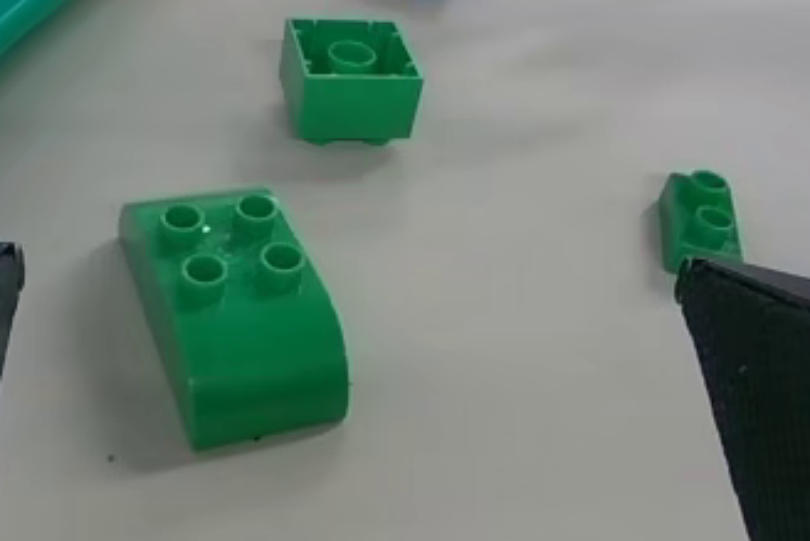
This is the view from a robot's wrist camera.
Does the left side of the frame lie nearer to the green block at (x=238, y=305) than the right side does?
yes
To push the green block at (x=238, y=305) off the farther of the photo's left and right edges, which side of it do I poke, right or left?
left
